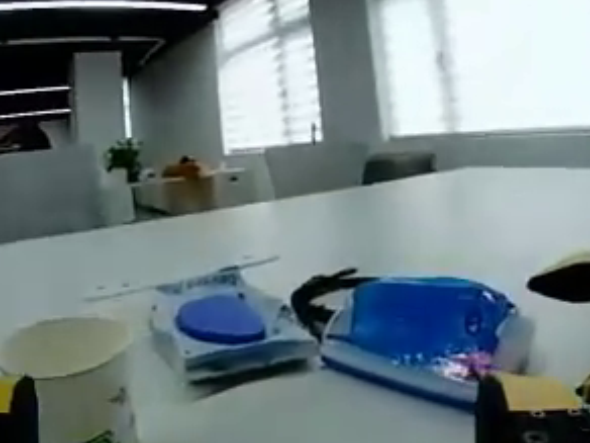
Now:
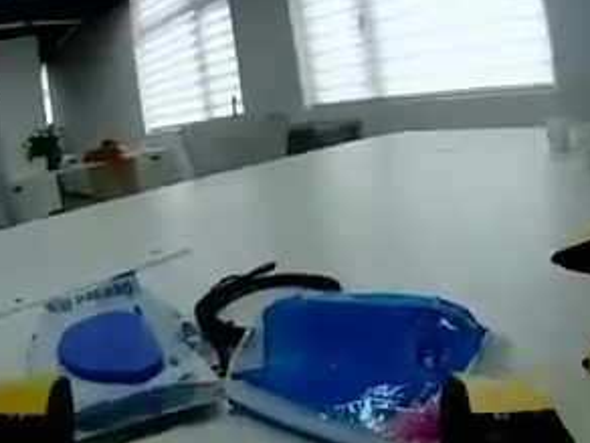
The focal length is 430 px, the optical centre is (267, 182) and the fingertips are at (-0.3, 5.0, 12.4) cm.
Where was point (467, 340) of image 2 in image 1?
[500, 310]
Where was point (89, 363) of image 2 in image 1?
[206, 328]
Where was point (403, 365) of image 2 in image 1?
[455, 330]
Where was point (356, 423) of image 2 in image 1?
[422, 369]
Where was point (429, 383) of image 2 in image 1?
[473, 345]
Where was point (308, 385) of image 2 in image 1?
[385, 342]
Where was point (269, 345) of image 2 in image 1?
[356, 316]
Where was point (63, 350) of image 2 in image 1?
[181, 320]
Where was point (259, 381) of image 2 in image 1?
[349, 339]
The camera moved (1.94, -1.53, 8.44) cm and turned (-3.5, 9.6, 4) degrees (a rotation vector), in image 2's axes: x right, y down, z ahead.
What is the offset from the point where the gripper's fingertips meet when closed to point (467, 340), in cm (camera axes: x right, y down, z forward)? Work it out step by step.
Match in image 1: (500, 310)
Lens distortion: large, but it has little effect on this depth
With the camera's turn undone = (500, 310) rotated by (3.5, -9.6, -4) degrees = (418, 261)
Disparity in y = 261 − 340 = -79 px
Pixels from centre = 261 − 182 = 79 px
Depth = (focal length × move down − pixels from centre × move ahead) / disparity = (430 × (-1.53) − 79 × 8.44) / (-79) = (-657.9 − 666.76) / (-79) = -1324.66 / (-79) = 16.8 cm
Right of the camera ≈ 9.0 cm
Down from the camera ≈ 7.0 cm
Offset = (right, down, depth) − fingertips = (9.0, 7.0, 16.8) − (-0.3, 5.0, 12.4) = (9.3, 2.0, 4.4) cm
Between the fingers? no
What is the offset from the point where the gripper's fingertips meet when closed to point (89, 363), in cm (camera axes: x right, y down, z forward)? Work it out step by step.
Match in image 1: (206, 328)
Lens distortion: too large to triangulate
Estimated depth ≈ 25.4 cm
Right of the camera ≈ -12.0 cm
Down from the camera ≈ 12.2 cm
Offset = (right, down, depth) − fingertips = (-12.0, 12.2, 25.4) − (-0.3, 5.0, 12.4) = (-11.7, 7.2, 13.0) cm
Between the fingers? no
